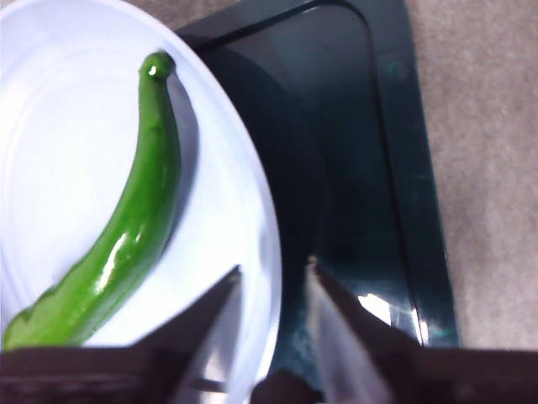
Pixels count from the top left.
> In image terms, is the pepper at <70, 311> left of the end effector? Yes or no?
yes
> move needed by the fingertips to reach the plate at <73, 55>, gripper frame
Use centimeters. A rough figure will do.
9 cm left, 7 cm up and 6 cm forward
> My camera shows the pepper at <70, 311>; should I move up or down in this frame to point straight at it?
down
